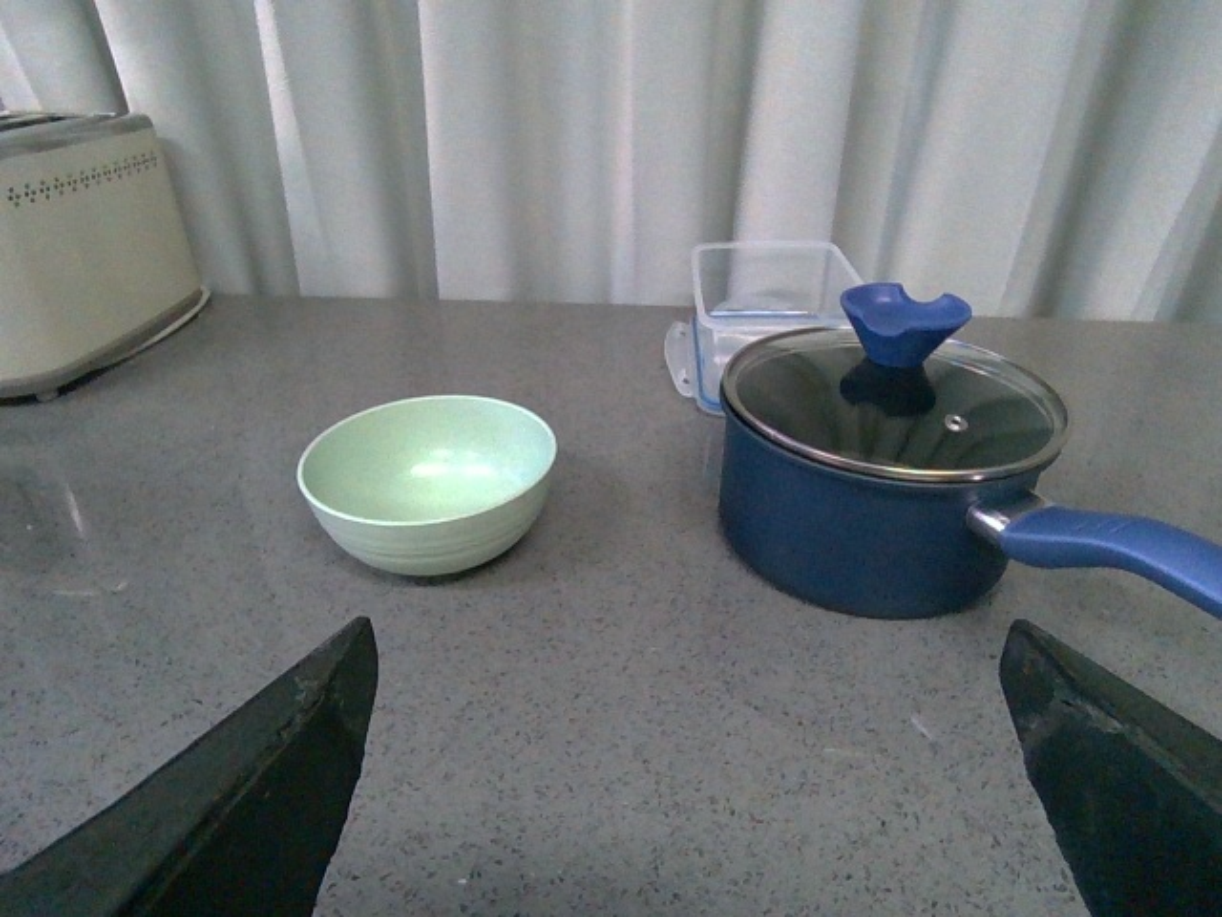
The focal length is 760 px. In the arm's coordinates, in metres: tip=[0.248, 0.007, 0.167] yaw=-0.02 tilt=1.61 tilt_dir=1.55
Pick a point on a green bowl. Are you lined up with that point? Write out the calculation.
Green bowl: at (422, 486)
Going straight down, the gripper lands: below the picture
Gap right in the picture ≈ -0.127 m
Gap up in the picture ≈ 0.321 m
Picture right, in the arm's axes = (cos(yaw), sin(yaw)) = (cos(-0.02), sin(-0.02)) = (1.000, -0.020)
Picture up, in the arm's axes = (-sin(yaw), cos(yaw)) = (0.020, 1.000)
Move = gap right × picture right + gap up × picture up = -0.127 × (1.000, -0.020) + 0.321 × (0.020, 1.000) = (-0.121, 0.324) m
Target = tip + move = (0.248, 0.007) + (-0.121, 0.324) = (0.127, 0.331) m
Length of the move = √((-0.121)² + 0.324²) = 0.346 m
Lined up (within 0.02 m)? 0.346 ≥ 0.02, so no
